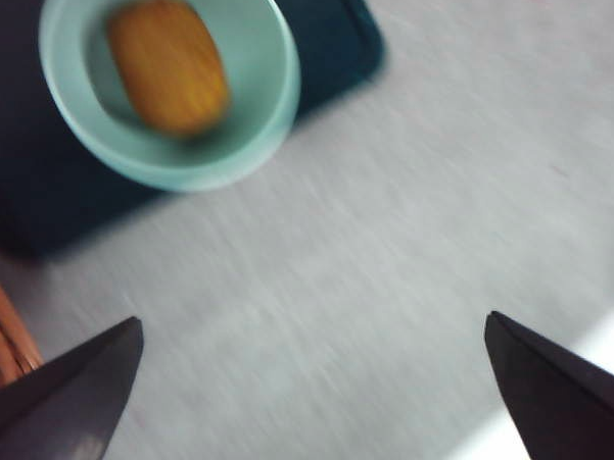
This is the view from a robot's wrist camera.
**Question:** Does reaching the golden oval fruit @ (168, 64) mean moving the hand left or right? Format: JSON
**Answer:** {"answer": "left"}

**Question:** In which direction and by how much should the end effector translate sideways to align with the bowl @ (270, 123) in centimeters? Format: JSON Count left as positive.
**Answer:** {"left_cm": 2.7}

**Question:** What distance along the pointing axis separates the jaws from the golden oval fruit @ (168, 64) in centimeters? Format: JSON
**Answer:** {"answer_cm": 15.8}

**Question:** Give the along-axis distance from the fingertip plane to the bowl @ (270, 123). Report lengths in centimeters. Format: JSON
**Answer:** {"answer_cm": 15.7}

